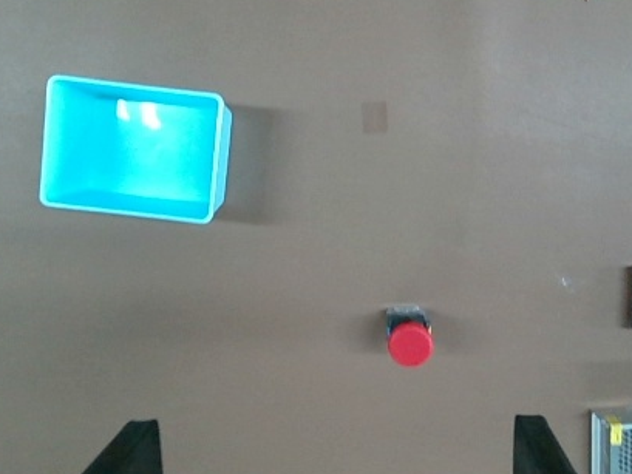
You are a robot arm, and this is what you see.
does the camera sit more than 40 centimetres from the surface at (155, 27)
Return a boolean.
True

How far is the surface at (79, 325) from the surface at (356, 406) (cm)?
About 28 centimetres.

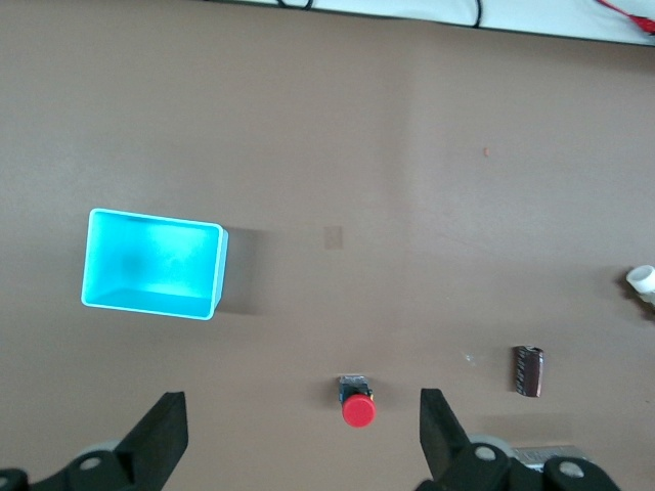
does the camera sit more than 100 centimetres from the surface at (275, 141)
Return a boolean.
False

How far is the surface at (98, 237) from the surface at (275, 141) (cm)?
About 24 centimetres.

